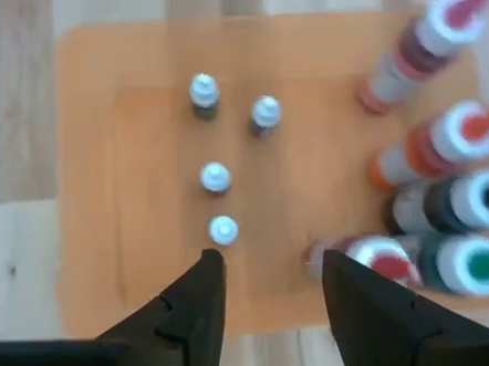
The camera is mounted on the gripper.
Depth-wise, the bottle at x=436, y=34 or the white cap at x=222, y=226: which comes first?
the bottle
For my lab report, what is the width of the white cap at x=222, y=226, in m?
0.018 meters
